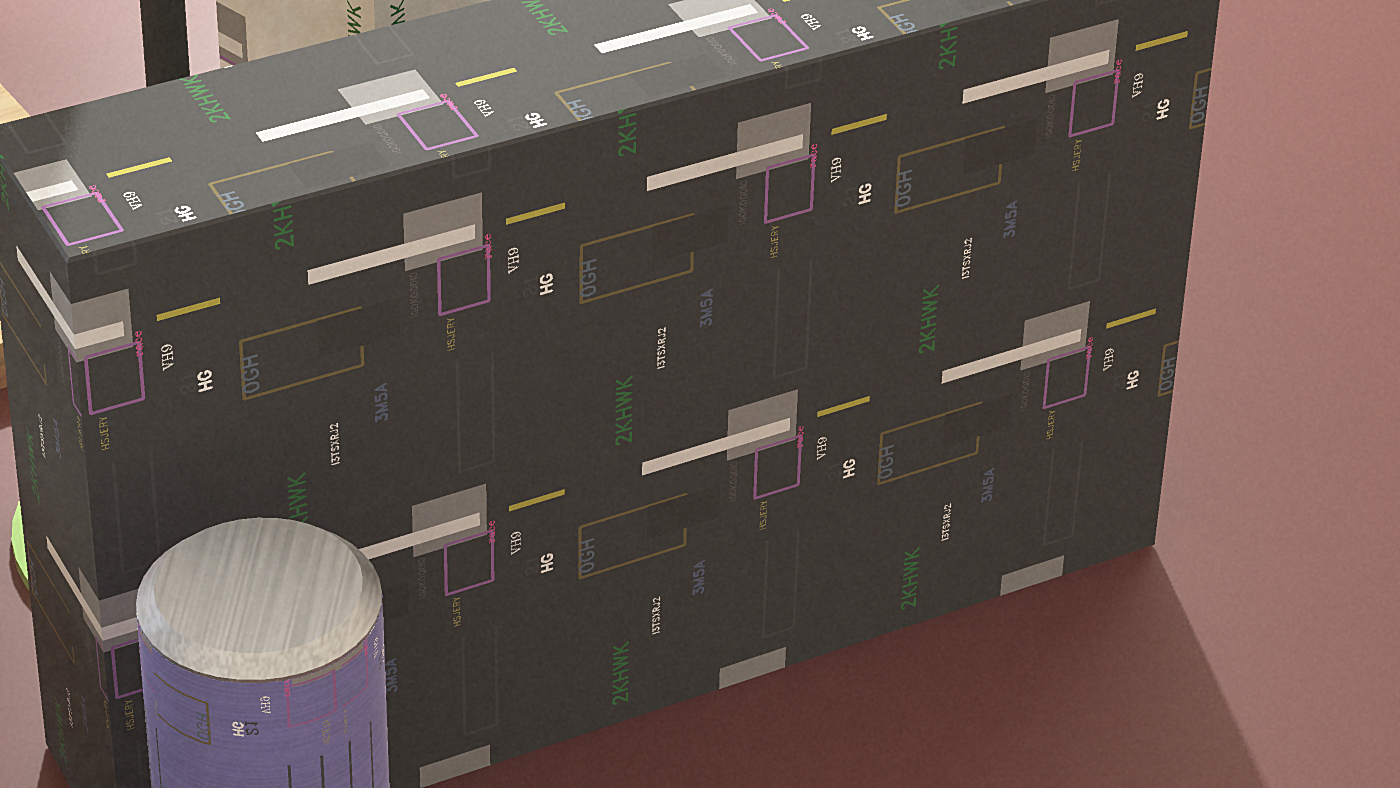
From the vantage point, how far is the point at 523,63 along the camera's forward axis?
91.9cm

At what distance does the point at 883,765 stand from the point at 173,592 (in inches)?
9.07

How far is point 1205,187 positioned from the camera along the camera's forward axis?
1219mm

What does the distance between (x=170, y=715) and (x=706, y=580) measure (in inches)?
7.56

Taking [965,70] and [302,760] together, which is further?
[965,70]

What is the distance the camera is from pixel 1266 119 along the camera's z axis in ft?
4.098

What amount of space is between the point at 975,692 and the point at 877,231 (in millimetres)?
139

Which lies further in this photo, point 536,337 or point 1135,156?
point 1135,156

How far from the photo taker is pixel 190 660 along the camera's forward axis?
841mm

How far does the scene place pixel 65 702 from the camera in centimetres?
97.5

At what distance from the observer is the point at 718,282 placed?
94.9 centimetres

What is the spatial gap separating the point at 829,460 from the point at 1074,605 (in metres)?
0.099

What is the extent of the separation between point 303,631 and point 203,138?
0.121 meters

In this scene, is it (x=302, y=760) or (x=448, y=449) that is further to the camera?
(x=448, y=449)

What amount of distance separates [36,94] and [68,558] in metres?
0.347

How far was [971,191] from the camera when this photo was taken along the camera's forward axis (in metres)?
0.972

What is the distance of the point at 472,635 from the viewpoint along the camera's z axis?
97.7 centimetres

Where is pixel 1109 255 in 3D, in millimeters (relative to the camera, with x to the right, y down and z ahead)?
(104, -35, 1008)

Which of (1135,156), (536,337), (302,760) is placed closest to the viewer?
(302,760)

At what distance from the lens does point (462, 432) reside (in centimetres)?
93.7

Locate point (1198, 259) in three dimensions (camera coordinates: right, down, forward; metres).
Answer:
(0.149, -0.040, 1.189)

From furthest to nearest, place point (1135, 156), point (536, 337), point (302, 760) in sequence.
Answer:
1. point (1135, 156)
2. point (536, 337)
3. point (302, 760)

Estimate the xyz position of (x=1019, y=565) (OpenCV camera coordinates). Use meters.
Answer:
(0.085, 0.046, 1.060)
